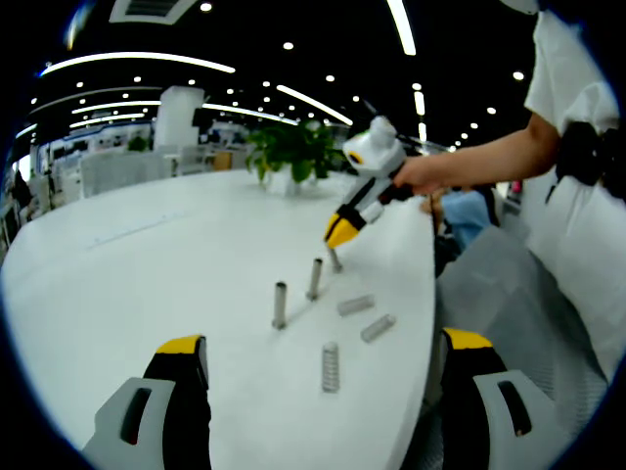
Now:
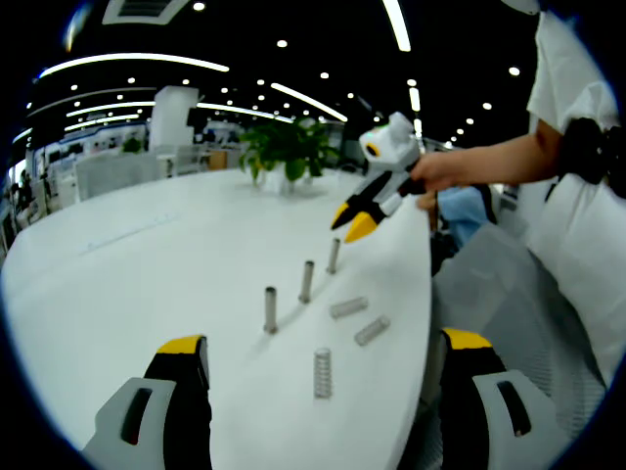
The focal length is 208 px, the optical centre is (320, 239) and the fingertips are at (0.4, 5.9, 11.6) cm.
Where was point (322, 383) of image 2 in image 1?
[330, 377]
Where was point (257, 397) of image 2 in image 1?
[265, 390]
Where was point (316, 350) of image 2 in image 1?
[324, 344]
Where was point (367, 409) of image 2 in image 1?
[373, 404]
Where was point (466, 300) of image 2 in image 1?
[468, 301]
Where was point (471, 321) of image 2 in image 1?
[474, 321]
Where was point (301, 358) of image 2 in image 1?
[308, 354]
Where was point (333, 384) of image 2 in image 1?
[340, 378]
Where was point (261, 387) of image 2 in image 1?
[269, 381]
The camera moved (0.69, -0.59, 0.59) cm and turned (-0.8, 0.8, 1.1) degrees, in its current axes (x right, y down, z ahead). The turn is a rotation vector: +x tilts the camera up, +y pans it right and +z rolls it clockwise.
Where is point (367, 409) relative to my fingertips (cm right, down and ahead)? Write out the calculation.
In image 1: (373, 404)
Lens distortion: too large to triangulate
Depth ≈ 13.6 cm
Right of the camera ≈ 4.2 cm
Down from the camera ≈ 15.2 cm
Offset = (right, down, depth) - fingertips = (4.2, 15.2, 13.6) - (0.4, 5.9, 11.6) = (3.8, 9.3, 2.0) cm
Between the fingers? no
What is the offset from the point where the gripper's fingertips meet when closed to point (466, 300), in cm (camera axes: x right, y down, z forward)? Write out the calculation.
In image 1: (468, 301)
Lens distortion: too large to triangulate
Depth ≈ 25.2 cm
Right of the camera ≈ 22.4 cm
Down from the camera ≈ 9.3 cm
Offset = (right, down, depth) - fingertips = (22.4, 9.3, 25.2) - (0.4, 5.9, 11.6) = (22.0, 3.4, 13.6) cm
Between the fingers? no
